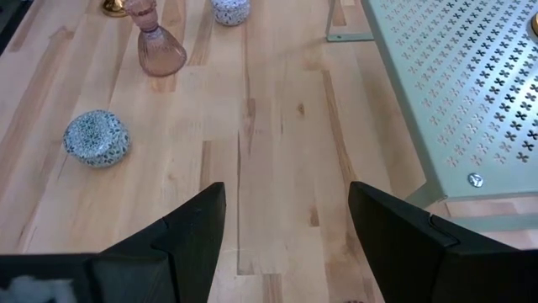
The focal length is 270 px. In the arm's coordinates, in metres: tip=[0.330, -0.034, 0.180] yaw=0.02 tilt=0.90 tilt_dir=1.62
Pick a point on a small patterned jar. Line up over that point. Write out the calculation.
Small patterned jar: at (96, 135)
Spot straight below the gripper: (287, 266)
Error right in the image ~ -0.204 m
Error up in the image ~ 0.127 m
Image right, in the arm's axes = (cos(yaw), sin(yaw)) = (cos(0.02), sin(0.02)) = (1.000, 0.020)
Image up, in the arm's axes = (-sin(yaw), cos(yaw)) = (-0.020, 1.000)
Move = error right * image right + error up * image up = -0.204 * (1.000, 0.020) + 0.127 * (-0.020, 1.000) = (-0.207, 0.123) m
Goal = tip + move = (0.330, -0.034) + (-0.207, 0.123) = (0.123, 0.089) m
Distance to move = sqrt((-0.207)**2 + 0.123**2) = 0.241 m
Lined up already (within 0.02 m)? 0.241 >= 0.02, so no
